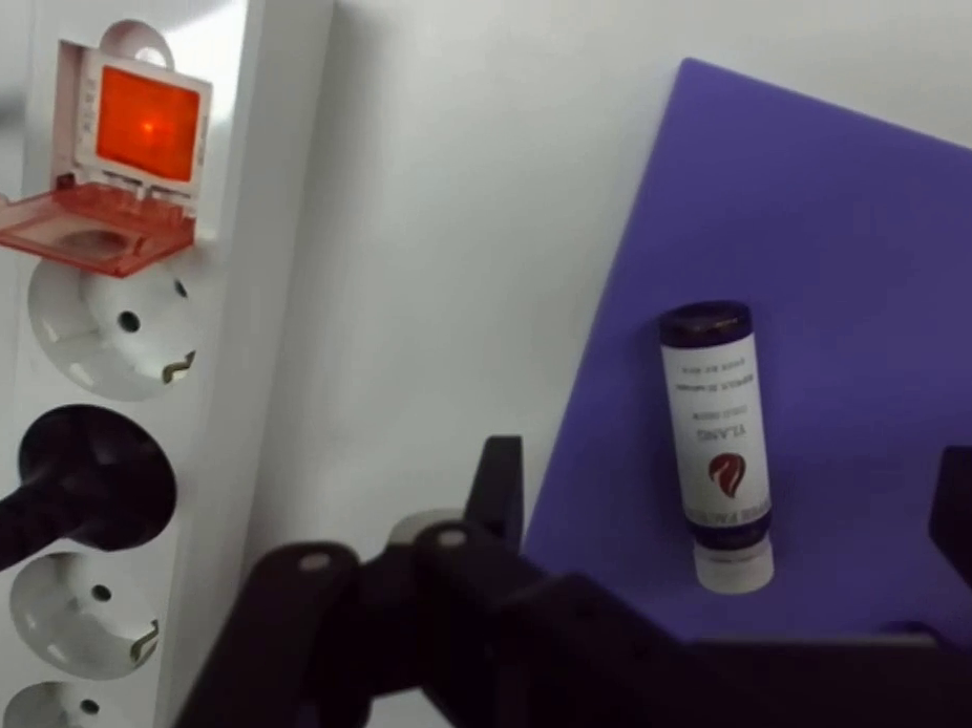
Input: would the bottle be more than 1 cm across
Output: Yes
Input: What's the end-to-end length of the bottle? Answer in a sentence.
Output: The overall length of the bottle works out to 8.1 cm.
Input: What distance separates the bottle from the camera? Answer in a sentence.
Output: The distance between the camera and the bottle comes out to 19.6 cm.
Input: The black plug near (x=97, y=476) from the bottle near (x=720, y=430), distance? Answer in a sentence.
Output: Between the black plug and the bottle, the distance is 15.1 cm.
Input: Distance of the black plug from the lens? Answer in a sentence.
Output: The z-distance from the camera to the black plug is 18.2 cm.
